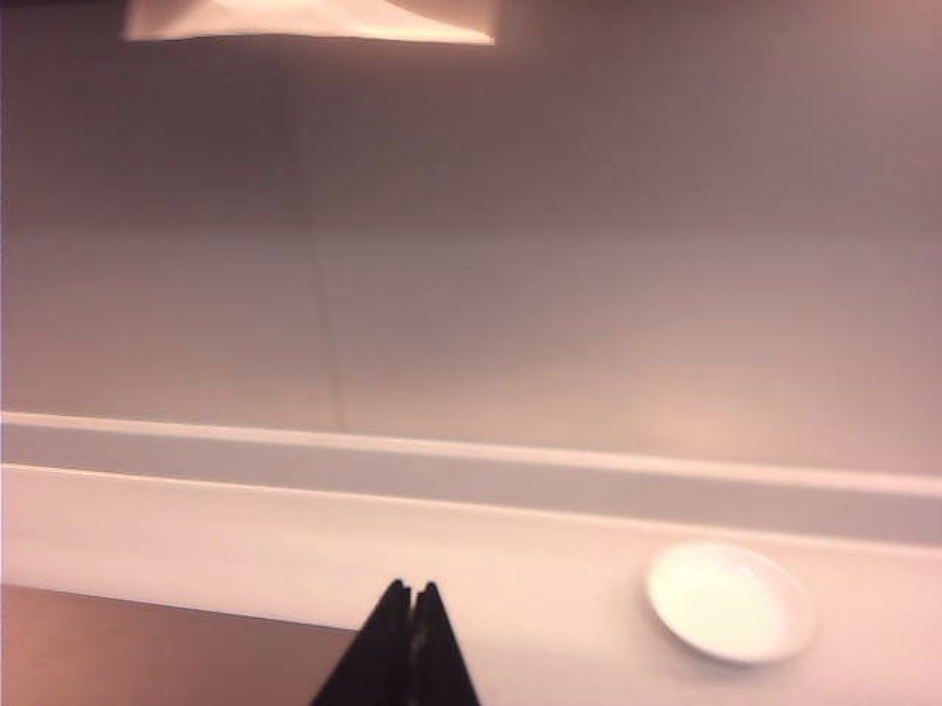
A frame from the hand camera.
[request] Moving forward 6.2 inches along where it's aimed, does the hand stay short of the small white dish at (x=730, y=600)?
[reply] Yes
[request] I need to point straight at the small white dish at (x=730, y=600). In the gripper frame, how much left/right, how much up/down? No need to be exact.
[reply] Shift 7 inches right and 12 inches down.
